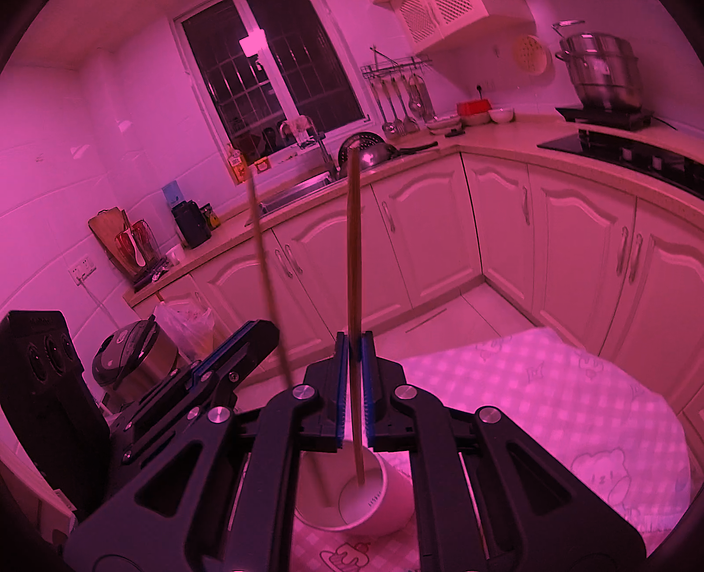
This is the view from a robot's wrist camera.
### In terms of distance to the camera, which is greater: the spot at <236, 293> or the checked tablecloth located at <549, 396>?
spot at <236, 293>

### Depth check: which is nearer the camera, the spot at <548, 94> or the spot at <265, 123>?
spot at <548, 94>

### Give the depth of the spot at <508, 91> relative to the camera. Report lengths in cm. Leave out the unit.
109.6

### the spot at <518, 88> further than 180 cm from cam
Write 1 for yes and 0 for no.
0

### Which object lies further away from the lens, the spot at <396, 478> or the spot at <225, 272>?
spot at <225, 272>

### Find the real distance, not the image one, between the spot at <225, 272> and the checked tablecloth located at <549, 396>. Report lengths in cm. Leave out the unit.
115.1

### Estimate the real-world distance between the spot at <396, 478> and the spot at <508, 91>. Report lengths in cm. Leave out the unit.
171.2

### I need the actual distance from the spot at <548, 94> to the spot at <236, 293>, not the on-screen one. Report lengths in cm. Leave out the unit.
177.3

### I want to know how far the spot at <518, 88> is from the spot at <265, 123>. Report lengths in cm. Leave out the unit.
147.7

